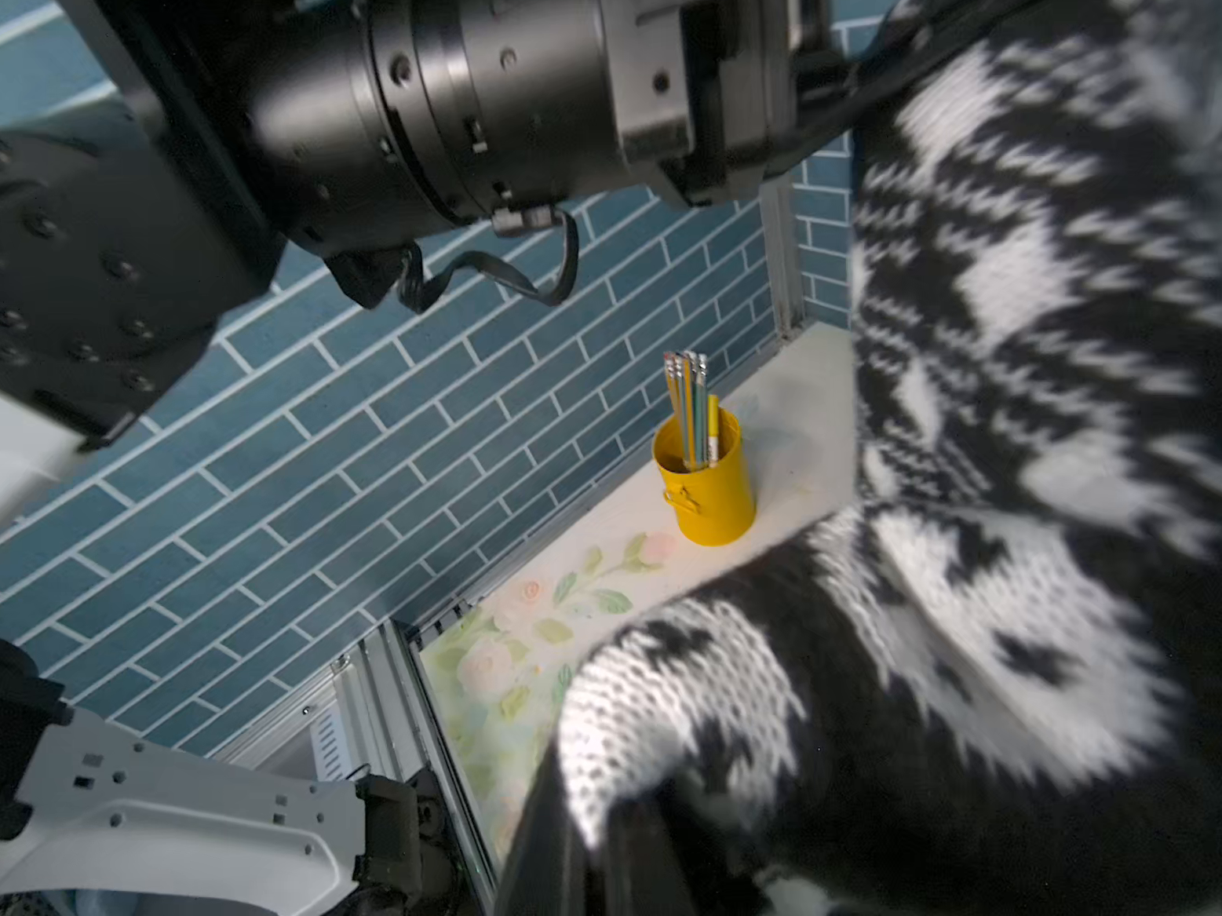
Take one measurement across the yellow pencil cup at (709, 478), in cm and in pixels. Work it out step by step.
Real size ~ 8.8 cm
Edges: (664, 487), (746, 472)
Apparent size = sqrt((746 - 664)**2 + (487 - 472)**2) = 83 px
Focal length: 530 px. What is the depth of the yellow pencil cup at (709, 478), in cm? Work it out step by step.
Depth = focal length * real size / apparent size = 530 * 8.8 / 83 = 56.2 cm
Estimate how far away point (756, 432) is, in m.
0.69
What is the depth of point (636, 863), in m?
0.06
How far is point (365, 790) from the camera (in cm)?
42.4
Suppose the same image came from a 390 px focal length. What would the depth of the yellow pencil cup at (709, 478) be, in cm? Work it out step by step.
Depth = focal length * real size / apparent size = 390 * 8.8 / 83 = 41.3 cm
